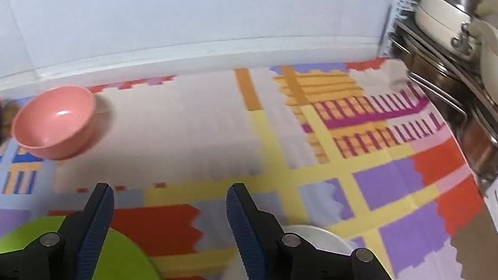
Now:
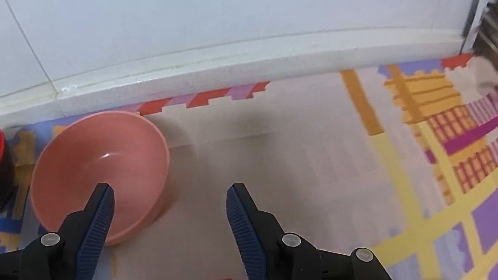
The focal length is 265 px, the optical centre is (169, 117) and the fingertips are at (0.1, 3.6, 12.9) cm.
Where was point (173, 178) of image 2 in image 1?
[99, 128]
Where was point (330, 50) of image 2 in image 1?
[225, 54]
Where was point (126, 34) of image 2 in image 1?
[83, 40]
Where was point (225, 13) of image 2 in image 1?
[144, 28]
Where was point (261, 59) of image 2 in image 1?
[170, 59]
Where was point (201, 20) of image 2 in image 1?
[129, 33]
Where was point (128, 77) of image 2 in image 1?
[84, 69]
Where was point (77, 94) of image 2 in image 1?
[50, 78]
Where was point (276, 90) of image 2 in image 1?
[180, 80]
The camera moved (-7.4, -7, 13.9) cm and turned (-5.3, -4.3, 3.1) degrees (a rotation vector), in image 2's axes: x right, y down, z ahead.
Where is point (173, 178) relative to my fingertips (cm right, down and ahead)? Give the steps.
Same point in image 1: (99, 128)
Lens distortion: small
Corrected for the turn = (99, 128) rotated by (5.3, 4.3, -3.1) degrees = (120, 107)
Shift in y = 107 - 178 = -71 px
Pixels from centre = 107 - 117 = -10 px
Depth = (focal length * move down - pixels from centre * move ahead) / shift = (265 * (-7) - (-10) * 13.9) / (-71) = (-1855 - (-139)) / (-71) = -1716 / (-71) = 24.2 cm
Right of the camera = (x - centre x) * depth / focal length = (173 - 169) * 24.2 / 265 = 0.4 cm
Down from the camera = (y - centre y) * depth / focal length = (178 - 117) * 24.2 / 265 = 5.6 cm
From the fingertips = (right, down, depth) - fingertips = (0.4, 5.6, 24.2) - (0.1, 3.6, 12.9) = (0.3, 2.0, 11.3) cm
Would closing now pinch that exact spot? no
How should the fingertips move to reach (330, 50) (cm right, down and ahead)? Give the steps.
Same point in image 1: (225, 54)
Lens distortion: too large to triangulate
Estimated depth ~ 26.7 cm
Right of the camera ~ 19.3 cm
Down from the camera ~ -8.0 cm
From the fingertips = (right, down, depth) - fingertips = (19.3, -8.0, 26.7) - (0.1, 3.6, 12.9) = (19.2, -11.6, 13.8) cm
Would closing now pinch that exact spot? no
